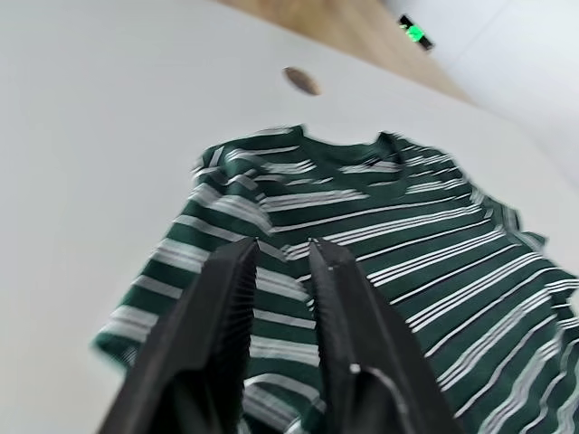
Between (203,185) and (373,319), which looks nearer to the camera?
(373,319)

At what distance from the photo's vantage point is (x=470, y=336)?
206 mm

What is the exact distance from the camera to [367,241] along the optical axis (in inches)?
8.49

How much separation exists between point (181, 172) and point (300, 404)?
0.485 ft

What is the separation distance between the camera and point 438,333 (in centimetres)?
19.3

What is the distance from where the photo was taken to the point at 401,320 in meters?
0.06

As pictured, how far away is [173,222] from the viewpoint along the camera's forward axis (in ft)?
0.51

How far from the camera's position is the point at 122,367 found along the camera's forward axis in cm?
11.1

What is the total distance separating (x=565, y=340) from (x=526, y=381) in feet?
0.34

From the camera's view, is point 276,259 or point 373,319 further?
point 276,259

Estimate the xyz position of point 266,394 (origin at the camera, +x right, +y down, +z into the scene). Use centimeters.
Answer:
(-1.1, 7.5, 12.6)

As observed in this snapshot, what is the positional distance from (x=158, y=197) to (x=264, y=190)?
6.7 centimetres

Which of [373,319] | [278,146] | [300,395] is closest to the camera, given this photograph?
[373,319]

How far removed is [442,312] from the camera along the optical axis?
208 mm

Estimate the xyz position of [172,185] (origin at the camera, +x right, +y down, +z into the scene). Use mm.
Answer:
(-73, -28, 167)

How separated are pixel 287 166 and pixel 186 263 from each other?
0.373ft

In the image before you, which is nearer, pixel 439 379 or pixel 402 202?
pixel 439 379

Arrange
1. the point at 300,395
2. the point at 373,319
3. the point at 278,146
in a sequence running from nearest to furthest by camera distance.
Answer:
1. the point at 373,319
2. the point at 300,395
3. the point at 278,146

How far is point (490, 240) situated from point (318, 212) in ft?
0.72

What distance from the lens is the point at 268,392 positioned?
127mm

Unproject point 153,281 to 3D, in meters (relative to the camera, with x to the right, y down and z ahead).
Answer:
(-0.066, 0.024, 0.130)

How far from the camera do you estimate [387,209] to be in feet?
0.82

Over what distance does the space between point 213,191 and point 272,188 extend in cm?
4.4
